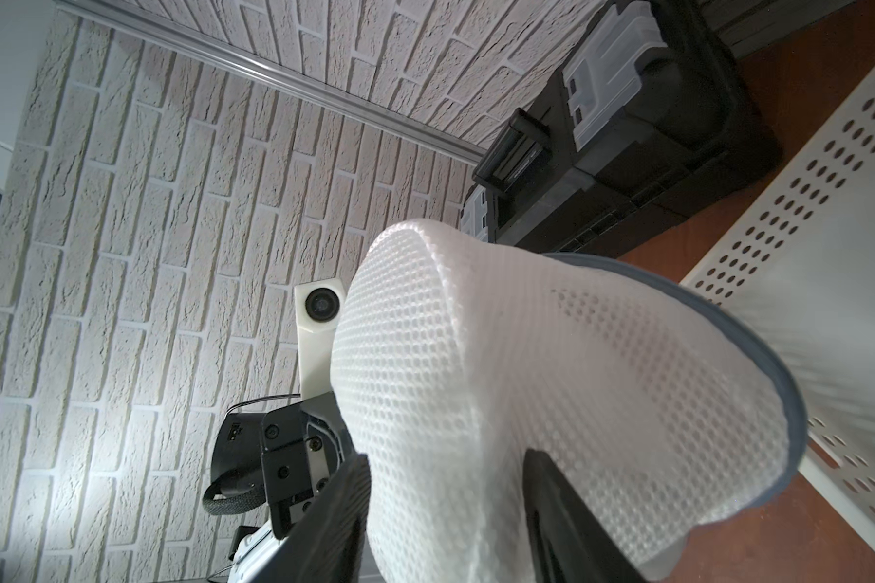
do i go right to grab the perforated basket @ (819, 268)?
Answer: yes
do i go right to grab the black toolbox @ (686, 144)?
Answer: yes
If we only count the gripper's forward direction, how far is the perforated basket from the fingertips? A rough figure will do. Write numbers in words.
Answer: eight inches
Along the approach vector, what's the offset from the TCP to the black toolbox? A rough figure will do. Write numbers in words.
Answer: eleven inches
